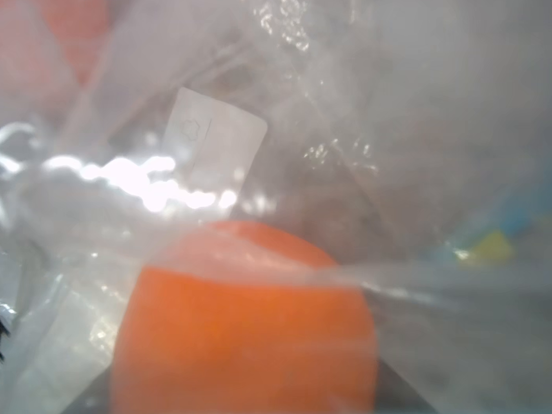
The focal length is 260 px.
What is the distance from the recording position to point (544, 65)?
0.281 feet

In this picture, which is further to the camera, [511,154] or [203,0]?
[203,0]

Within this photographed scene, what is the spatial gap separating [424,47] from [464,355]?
10.0 centimetres

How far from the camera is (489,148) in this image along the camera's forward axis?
0.300 ft

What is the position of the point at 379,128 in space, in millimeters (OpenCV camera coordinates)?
(36, -26, 99)

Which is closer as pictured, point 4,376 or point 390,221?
point 390,221

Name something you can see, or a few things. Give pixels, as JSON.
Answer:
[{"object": "orange", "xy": [245, 333]}]

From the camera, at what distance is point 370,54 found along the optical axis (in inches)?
3.84

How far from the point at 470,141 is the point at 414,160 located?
1.6 cm

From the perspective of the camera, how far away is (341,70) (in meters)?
0.101

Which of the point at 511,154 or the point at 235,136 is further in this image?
the point at 235,136

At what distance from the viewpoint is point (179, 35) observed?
0.117 metres

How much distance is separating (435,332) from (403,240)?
0.034 m

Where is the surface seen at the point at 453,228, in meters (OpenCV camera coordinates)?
(0.060, 0.007, 0.097)

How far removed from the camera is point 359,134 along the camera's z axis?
101 millimetres

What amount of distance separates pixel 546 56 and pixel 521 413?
10.6cm

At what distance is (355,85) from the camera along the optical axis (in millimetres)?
100

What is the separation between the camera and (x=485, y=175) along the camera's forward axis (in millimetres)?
93
